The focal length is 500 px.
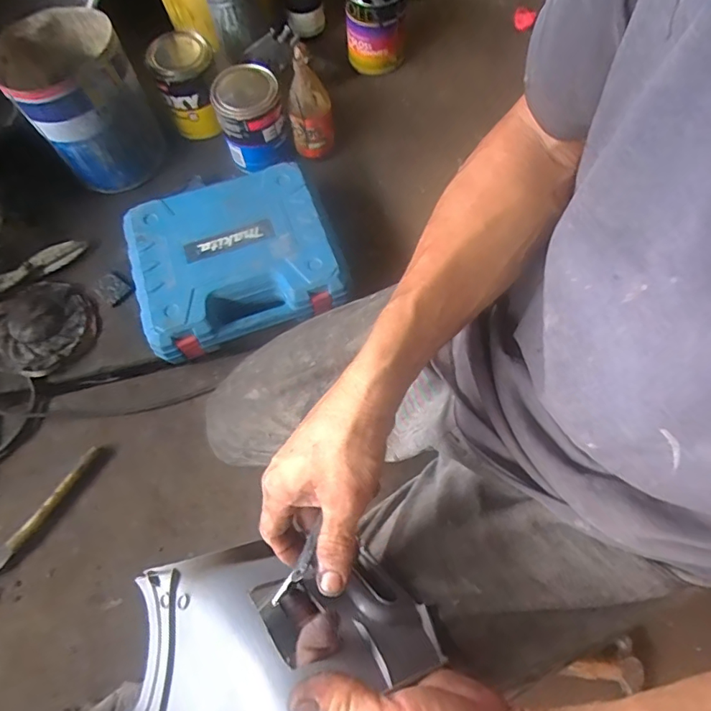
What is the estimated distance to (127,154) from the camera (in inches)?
31.09

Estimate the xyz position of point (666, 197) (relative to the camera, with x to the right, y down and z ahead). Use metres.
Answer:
(0.156, -0.079, 0.252)

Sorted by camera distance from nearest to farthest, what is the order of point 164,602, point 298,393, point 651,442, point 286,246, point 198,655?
point 651,442 < point 198,655 < point 164,602 < point 298,393 < point 286,246

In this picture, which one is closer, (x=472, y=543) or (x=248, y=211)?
(x=472, y=543)

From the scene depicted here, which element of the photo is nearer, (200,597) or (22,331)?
(200,597)

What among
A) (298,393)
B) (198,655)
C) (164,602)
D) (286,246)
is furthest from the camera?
(286,246)

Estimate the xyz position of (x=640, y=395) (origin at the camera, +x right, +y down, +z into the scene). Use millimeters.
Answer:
(156, 22, 275)

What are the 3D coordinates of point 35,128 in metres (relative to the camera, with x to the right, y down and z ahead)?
(-0.472, -0.334, 0.741)

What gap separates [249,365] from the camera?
22.46 inches

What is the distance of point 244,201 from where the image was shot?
2.306 feet

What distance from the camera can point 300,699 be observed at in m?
0.258

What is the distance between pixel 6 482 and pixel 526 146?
2.359 ft

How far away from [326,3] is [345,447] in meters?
0.906

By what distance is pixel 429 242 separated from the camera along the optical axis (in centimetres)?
34.5

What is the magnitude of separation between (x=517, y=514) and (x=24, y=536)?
1.956ft

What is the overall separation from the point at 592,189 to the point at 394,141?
0.623m

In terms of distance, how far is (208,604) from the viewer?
0.336 meters

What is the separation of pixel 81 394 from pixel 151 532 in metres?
0.217

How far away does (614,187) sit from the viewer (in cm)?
27.0

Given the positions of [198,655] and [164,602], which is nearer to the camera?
[198,655]

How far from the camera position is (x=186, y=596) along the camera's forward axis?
347mm

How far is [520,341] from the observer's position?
37.6 cm

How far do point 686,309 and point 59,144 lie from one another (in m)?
0.820
